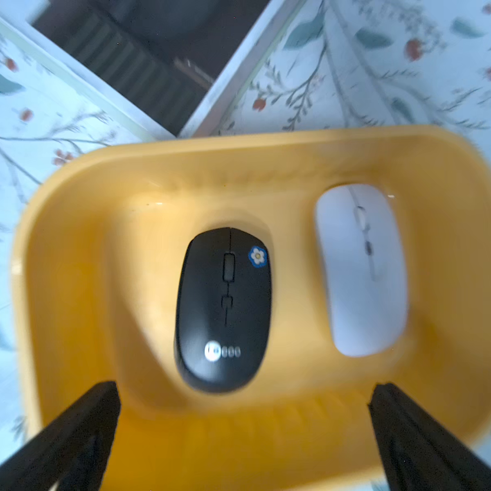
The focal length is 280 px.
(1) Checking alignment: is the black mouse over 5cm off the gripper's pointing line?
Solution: Nope.
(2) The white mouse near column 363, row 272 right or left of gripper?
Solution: right
